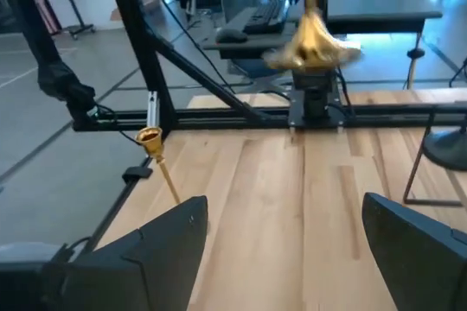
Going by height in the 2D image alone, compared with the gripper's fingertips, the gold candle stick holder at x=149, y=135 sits higher.
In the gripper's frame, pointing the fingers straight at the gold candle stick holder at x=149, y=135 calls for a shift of 15 cm to the left and 4 cm down.
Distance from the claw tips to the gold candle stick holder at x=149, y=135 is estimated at 29 cm.
